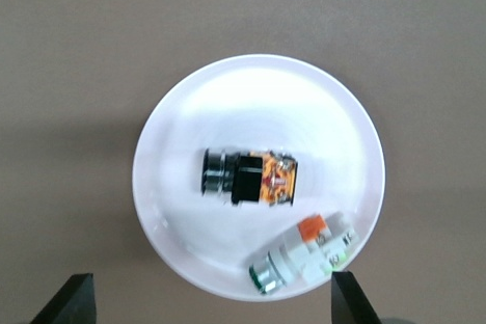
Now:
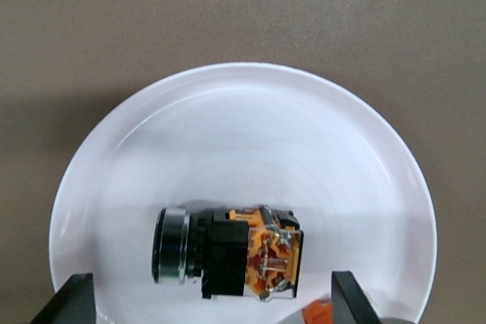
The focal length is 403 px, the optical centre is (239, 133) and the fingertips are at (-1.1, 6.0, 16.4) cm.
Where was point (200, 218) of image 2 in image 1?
[232, 155]
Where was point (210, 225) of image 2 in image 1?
[237, 160]
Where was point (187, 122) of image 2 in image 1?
[220, 95]
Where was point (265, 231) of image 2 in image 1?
[273, 160]
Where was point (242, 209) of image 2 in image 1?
[258, 151]
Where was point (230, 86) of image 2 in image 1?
[250, 70]
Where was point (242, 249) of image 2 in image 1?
[258, 174]
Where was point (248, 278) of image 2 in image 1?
[262, 192]
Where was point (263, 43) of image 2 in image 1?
[273, 42]
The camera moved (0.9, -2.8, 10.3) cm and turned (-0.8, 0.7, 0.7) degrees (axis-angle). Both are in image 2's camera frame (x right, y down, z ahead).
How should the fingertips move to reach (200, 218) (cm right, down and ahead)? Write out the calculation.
Match in image 1: (232, 155)
Lens distortion: small
With the camera's turn undone = (232, 155) rotated by (0.8, -0.7, -0.7) degrees = (227, 149)
Parallax in y = 149 − 218 = -69 px
Pixels from centre = 149 − 133 = 16 px
Depth = (focal length × move down − pixels from centre × move ahead) / parallax = (403 × (-2.8) − 16 × 10.3) / (-69) = (-1128.4 − 164.8) / (-69) = -1293.2 / (-69) = 18.7 cm
Right of the camera = (x − centre x) × depth / focal length = (200 − 239) × 18.7 / 403 = -1.8 cm
Down from the camera = (y − centre y) × depth / focal length = (218 − 133) × 18.7 / 403 = 3.9 cm
Offset = (right, down, depth) − fingertips = (-1.8, 3.9, 18.7) − (-1.1, 6.0, 16.4) = (-0.7, -2.1, 2.3) cm
Would the fingertips close on that exact spot? no
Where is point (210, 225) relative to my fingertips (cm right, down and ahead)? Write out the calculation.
Match in image 1: (237, 160)
Lens distortion: small
With the camera's turn undone = (237, 160) rotated by (0.8, -0.7, -0.7) degrees = (232, 154)
Parallax in y = 154 − 225 = -71 px
Pixels from centre = 154 − 133 = 21 px
Depth = (focal length × move down − pixels from centre × move ahead) / parallax = (403 × (-2.8) − 21 × 10.3) / (-71) = (-1128.4 − 216.3) / (-71) = -1344.7 / (-71) = 18.9 cm
Right of the camera = (x − centre x) × depth / focal length = (210 − 239) × 18.9 / 403 = -1.4 cm
Down from the camera = (y − centre y) × depth / focal length = (225 − 133) × 18.9 / 403 = 4.3 cm
Offset = (right, down, depth) − fingertips = (-1.4, 4.3, 18.9) − (-1.1, 6.0, 16.4) = (-0.3, -1.7, 2.5) cm
Would the fingertips close on that exact spot? no
